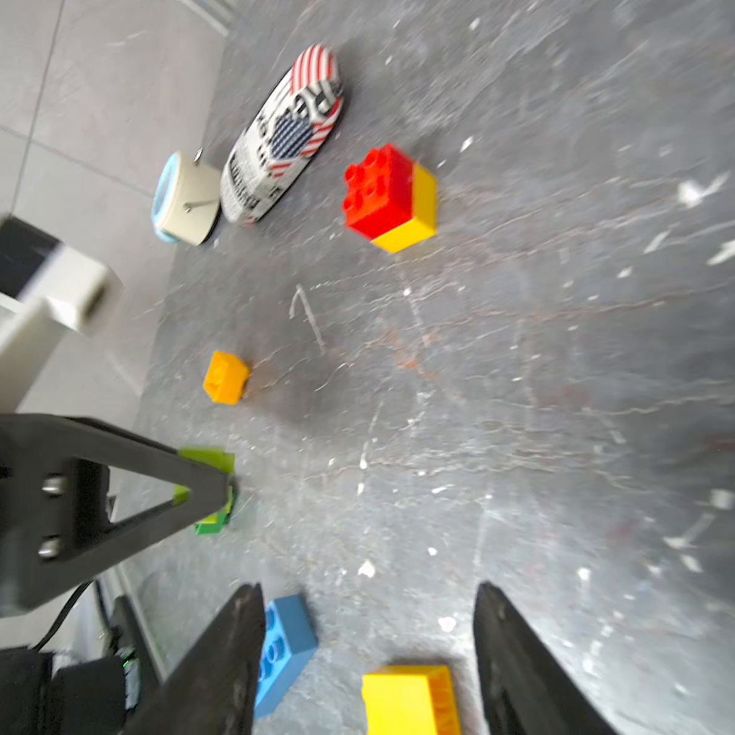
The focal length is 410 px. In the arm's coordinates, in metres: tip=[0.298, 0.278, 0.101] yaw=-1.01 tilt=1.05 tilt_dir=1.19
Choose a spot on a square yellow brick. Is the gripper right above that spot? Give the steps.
Square yellow brick: pixel (408, 695)
Going straight down, the gripper lands at: (545, 570)
Offset right in the picture ~ -0.058 m
Offset up in the picture ~ -0.049 m
Picture right, in the arm's axes = (cos(yaw), sin(yaw)) = (cos(-1.01), sin(-1.01)) = (0.532, -0.847)
Picture up, in the arm's axes = (-sin(yaw), cos(yaw)) = (0.847, 0.532)
Move = offset right * picture right + offset up * picture up = -0.058 * (0.532, -0.847) + (-0.049) * (0.847, 0.532) = (-0.072, 0.023) m
Target = tip + move = (0.298, 0.278) + (-0.072, 0.023) = (0.226, 0.301) m
Length of the move = sqrt((-0.072)**2 + 0.023**2) = 0.076 m
Lined up (within 0.02 m)? 0.076 >= 0.02, so no
